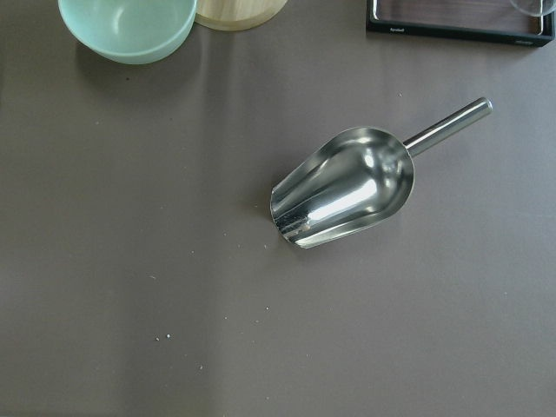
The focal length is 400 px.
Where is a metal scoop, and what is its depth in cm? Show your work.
Location: (354, 182)
Edge pixels: (355, 127), (408, 197)
Size in the image = √((408 − 355)² + (197 − 127)²) = 88 px
Actual size ≈ 8.6 cm
Distance from the camera = focal length × actual size / size in the image = 400 × 8.6 / 88 = 39.1 cm
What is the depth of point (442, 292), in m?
0.42
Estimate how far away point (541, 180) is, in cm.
44.3
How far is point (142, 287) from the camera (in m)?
0.41
